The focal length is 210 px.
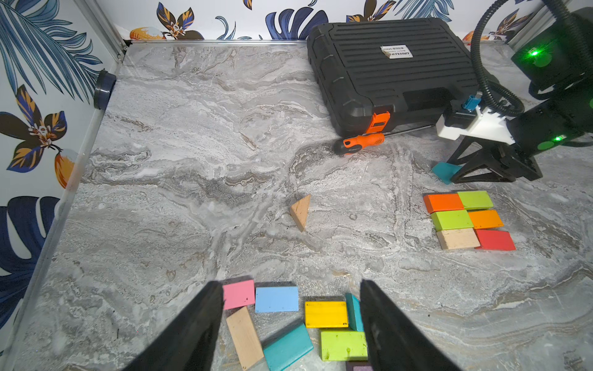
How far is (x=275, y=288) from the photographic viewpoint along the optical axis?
0.29m

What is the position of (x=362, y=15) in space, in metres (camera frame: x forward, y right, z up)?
(0.590, 0.201, 0.425)

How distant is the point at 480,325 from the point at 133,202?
57.2cm

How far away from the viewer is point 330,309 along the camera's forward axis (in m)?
0.29

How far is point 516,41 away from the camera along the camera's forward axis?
0.69 metres

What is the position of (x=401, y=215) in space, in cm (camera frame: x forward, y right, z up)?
(37.3, 19.6, -6.7)

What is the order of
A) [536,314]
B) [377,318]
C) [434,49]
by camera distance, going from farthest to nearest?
[434,49] → [536,314] → [377,318]

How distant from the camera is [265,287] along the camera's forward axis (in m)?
0.31

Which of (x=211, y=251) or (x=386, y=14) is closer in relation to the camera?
(x=211, y=251)

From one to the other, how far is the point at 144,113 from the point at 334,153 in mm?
401

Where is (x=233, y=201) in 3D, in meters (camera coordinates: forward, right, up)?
(0.362, -0.102, -0.043)

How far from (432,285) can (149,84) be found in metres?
0.66

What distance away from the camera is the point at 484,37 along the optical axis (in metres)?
0.69

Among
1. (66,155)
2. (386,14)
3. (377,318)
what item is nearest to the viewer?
(377,318)

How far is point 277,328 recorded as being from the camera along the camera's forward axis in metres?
0.29

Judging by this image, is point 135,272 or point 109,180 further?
point 109,180

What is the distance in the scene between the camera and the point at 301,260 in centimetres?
32.6

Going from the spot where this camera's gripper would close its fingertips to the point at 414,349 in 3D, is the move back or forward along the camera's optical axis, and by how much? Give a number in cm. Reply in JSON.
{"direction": "back", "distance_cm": 3.7}

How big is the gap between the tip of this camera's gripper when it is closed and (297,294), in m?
0.23

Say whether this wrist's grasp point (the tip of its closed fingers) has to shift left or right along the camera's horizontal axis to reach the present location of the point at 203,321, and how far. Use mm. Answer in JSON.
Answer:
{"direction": "left", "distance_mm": 33}

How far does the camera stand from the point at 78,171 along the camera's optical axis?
0.41 m

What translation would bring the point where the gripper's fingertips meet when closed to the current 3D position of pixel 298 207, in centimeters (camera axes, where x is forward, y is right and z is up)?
(23.9, 0.9, 0.2)

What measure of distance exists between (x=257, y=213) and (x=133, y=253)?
194 millimetres

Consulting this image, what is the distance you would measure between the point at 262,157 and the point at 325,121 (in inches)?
6.37

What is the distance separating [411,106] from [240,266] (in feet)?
1.38

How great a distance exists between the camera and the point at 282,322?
29.0 centimetres

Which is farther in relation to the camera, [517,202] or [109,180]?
[517,202]
